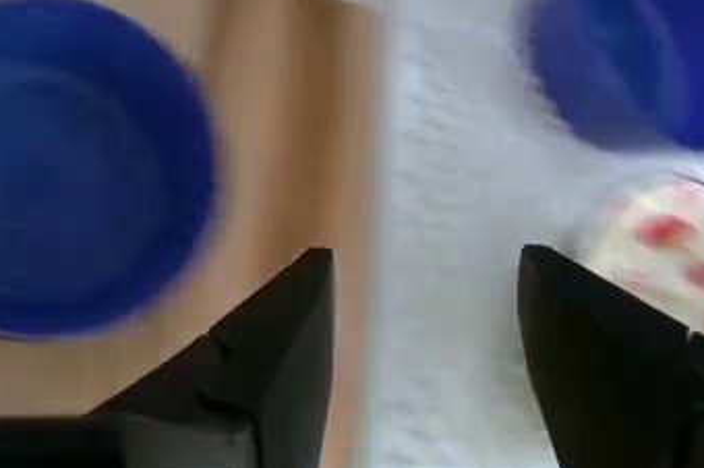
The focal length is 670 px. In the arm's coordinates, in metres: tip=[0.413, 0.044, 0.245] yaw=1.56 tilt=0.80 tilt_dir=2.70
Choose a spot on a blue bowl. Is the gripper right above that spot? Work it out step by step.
Blue bowl: pixel (32, 162)
Where the gripper would land: (185, 359)
Offset right in the picture ≈ -0.076 m
Offset up in the picture ≈ 0.064 m
Picture right, in the arm's axes = (cos(yaw), sin(yaw)) = (cos(1.56), sin(1.56)) = (0.011, 1.000)
Picture up, in the arm's axes = (-sin(yaw), cos(yaw)) = (-1.000, 0.011)
Move = offset right * picture right + offset up * picture up = -0.076 * (0.011, 1.000) + 0.064 * (-1.000, 0.011) = (-0.065, -0.075) m
Goal = tip + move = (0.413, 0.044) + (-0.065, -0.075) = (0.348, -0.031) m
Length of the move = sqrt((-0.065)^2 + (-0.075)^2) = 0.099 m
Lined up (within 0.02 m)? 0.099 >= 0.02, so no
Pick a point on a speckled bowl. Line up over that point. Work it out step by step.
Speckled bowl: pixel (688, 259)
Where the gripper would land: (185, 359)
Offset right in the picture ≈ 0.157 m
Offset up in the picture ≈ 0.031 m
Picture right, in the arm's axes = (cos(yaw), sin(yaw)) = (cos(1.56), sin(1.56)) = (0.011, 1.000)
Picture up, in the arm's axes = (-sin(yaw), cos(yaw)) = (-1.000, 0.011)
Move = offset right * picture right + offset up * picture up = 0.157 * (0.011, 1.000) + 0.031 * (-1.000, 0.011) = (-0.029, 0.157) m
Goal = tip + move = (0.413, 0.044) + (-0.029, 0.157) = (0.384, 0.201) m
Length of the move = sqrt((-0.029)^2 + 0.157^2) = 0.160 m
Already lined up (within 0.02 m)? 0.160 >= 0.02, so no
